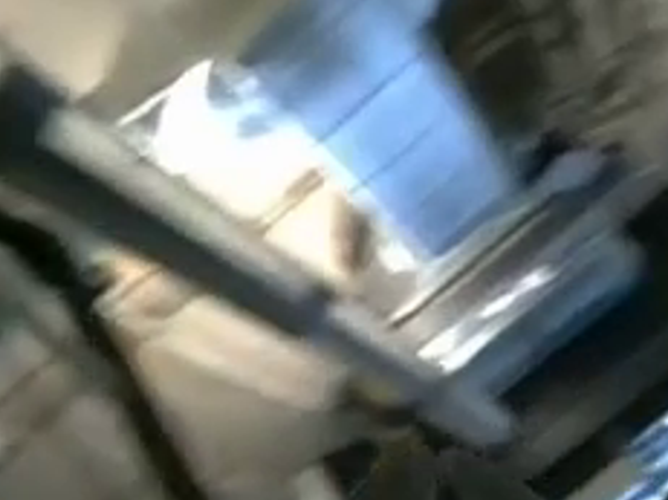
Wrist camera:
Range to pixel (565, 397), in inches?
148.9 inches
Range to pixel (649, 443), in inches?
142.0 inches
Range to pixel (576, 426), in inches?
146.6 inches
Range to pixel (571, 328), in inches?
151.9 inches
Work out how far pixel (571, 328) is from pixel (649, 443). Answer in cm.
56.4 centimetres
